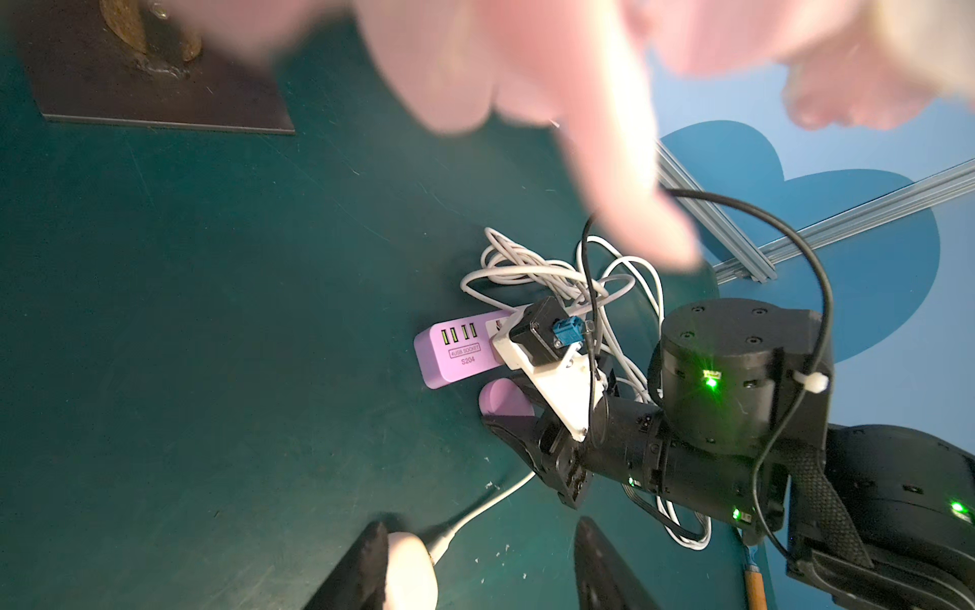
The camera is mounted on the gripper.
**Question:** What forward advance puts the fingertips level with the purple power strip? Tell me briefly.
**Answer:** Close to 18.8 centimeters.

**Question:** The purple power strip is on the left or the right of the end effector? Tell me briefly.
**Answer:** Should be left.

